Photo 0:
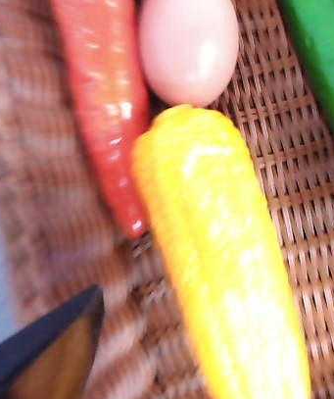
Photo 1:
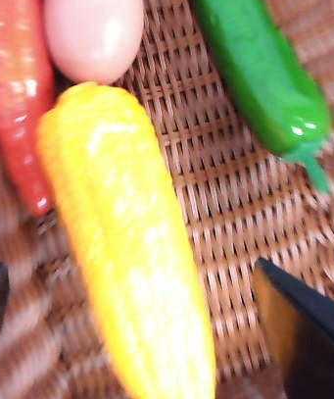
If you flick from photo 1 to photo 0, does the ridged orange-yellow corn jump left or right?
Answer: right
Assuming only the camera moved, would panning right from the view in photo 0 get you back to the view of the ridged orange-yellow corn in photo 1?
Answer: yes
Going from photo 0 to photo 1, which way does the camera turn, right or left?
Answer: right
